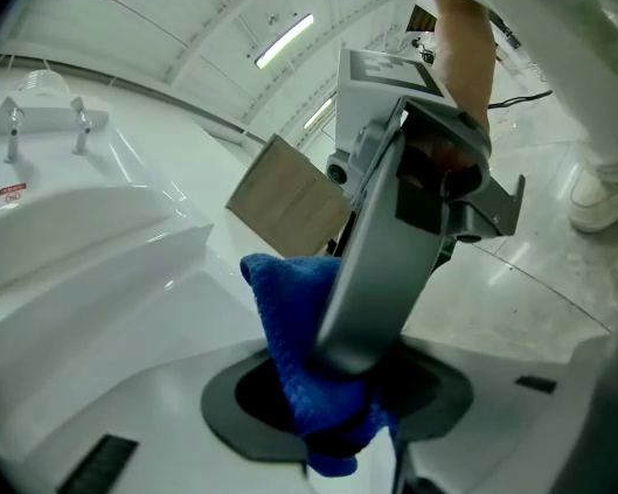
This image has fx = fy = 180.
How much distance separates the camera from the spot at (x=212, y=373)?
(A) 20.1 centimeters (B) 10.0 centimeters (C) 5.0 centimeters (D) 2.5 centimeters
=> C
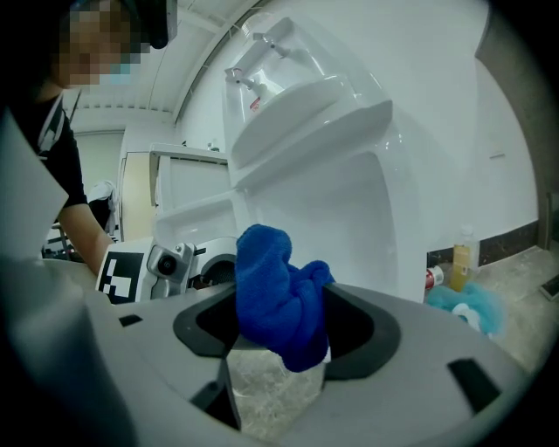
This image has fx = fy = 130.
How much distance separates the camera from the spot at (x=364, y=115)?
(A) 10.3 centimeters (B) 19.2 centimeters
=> A
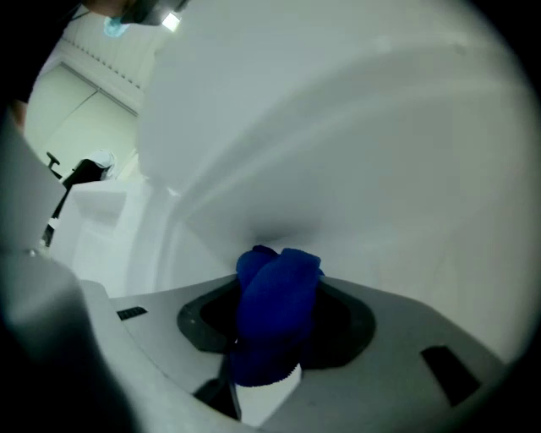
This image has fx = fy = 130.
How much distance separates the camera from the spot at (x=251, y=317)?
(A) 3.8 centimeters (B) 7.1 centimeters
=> B
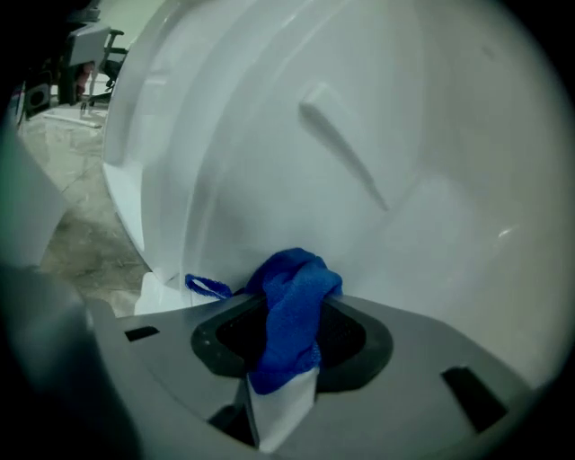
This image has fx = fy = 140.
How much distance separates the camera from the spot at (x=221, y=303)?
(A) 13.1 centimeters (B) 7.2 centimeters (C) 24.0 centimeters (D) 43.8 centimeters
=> B
